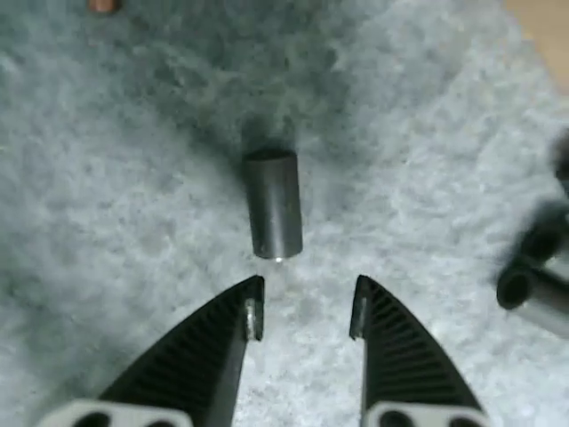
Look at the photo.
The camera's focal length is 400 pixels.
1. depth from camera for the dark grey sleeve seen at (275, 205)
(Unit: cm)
about 13.5 cm
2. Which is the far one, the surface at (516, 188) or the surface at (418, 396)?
the surface at (516, 188)
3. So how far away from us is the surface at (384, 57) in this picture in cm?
about 13.4 cm
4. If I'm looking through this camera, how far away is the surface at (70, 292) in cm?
about 15.1 cm
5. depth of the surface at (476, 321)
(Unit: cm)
about 16.6 cm
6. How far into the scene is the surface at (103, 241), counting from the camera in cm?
about 14.7 cm
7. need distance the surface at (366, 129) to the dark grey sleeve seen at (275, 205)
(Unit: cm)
about 4.2 cm
